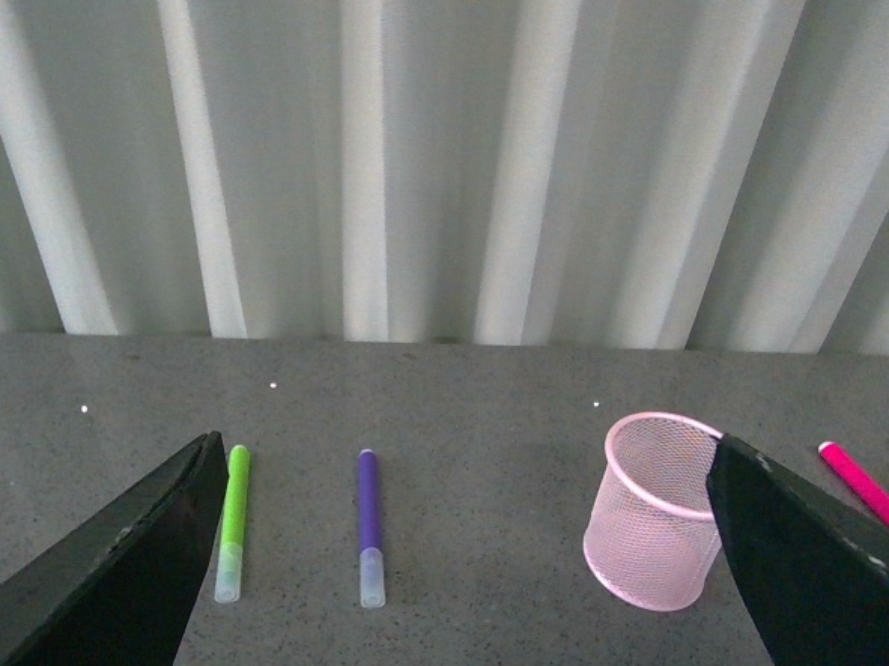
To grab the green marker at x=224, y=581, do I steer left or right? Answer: Left.
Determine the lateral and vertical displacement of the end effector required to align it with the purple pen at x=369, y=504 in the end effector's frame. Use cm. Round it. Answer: 4 centimetres left, 26 centimetres down.
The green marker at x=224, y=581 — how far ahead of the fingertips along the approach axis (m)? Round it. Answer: Around 0.18 metres.
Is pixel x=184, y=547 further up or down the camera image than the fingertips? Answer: Down.
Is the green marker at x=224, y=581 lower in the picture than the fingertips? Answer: Yes.
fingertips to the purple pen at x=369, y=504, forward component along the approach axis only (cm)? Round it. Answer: Around 24 centimetres.
